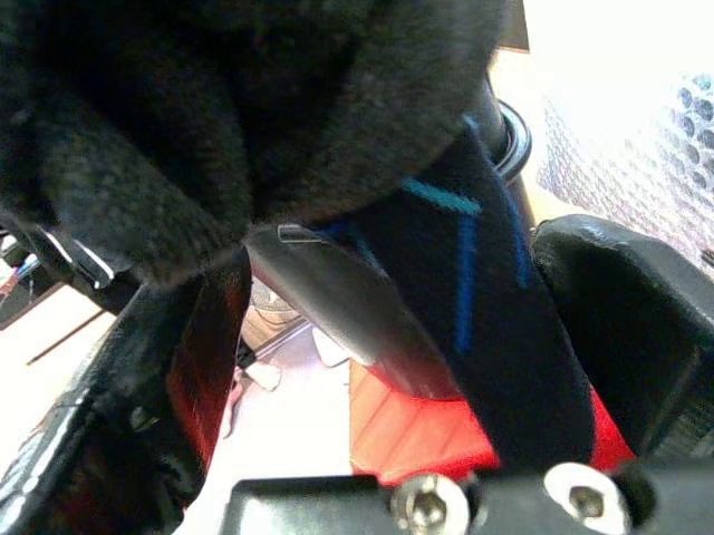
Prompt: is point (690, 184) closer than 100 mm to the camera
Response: no

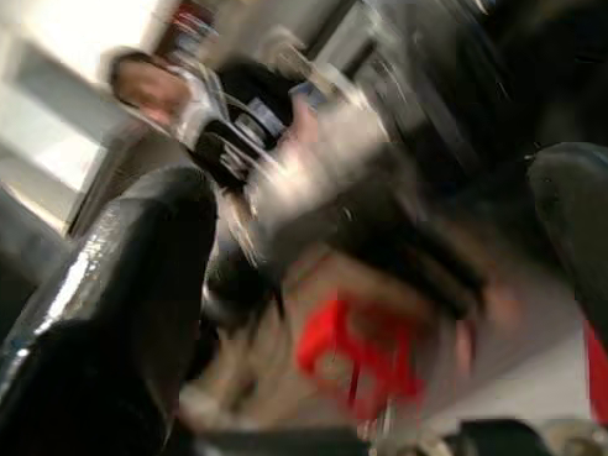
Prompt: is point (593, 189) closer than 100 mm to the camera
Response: yes

